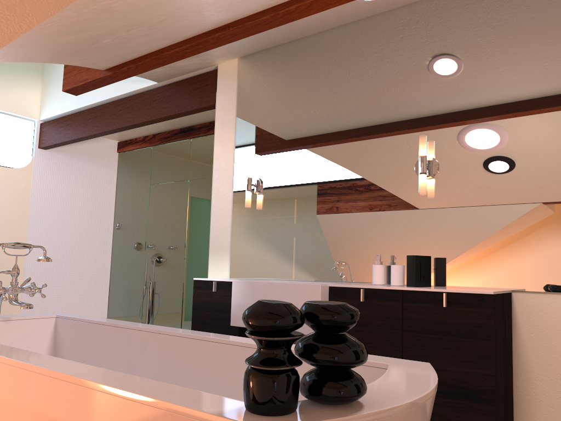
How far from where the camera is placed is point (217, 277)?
3.59 m

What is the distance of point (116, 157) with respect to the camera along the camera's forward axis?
6265 millimetres

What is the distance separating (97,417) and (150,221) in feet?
15.8

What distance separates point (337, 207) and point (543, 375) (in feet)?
4.65

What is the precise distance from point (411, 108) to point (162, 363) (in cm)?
194

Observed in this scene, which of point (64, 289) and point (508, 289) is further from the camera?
point (64, 289)

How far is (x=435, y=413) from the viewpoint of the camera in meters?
2.22

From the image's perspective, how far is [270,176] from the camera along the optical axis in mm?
3372

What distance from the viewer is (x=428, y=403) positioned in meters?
1.11

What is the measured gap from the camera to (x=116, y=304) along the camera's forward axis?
5.98 meters

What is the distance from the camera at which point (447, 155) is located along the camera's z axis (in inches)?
104

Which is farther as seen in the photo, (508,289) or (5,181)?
(5,181)

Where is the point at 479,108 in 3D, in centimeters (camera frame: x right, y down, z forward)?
(106, -65, 258)

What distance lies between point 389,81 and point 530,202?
3.59ft

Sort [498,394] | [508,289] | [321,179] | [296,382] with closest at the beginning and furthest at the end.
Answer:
1. [296,382]
2. [498,394]
3. [508,289]
4. [321,179]

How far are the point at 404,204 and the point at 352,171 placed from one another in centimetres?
41

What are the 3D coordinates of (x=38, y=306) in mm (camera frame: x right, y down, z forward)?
(-2689, 845, 5385)

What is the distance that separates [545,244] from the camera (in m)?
2.32

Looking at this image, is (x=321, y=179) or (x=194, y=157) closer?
(x=321, y=179)

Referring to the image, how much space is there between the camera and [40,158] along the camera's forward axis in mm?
5453

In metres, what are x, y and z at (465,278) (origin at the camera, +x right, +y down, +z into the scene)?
(0.96, 0.25, 2.53)

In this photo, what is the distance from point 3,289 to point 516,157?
98.3 inches

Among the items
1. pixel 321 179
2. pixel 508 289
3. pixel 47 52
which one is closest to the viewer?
pixel 47 52
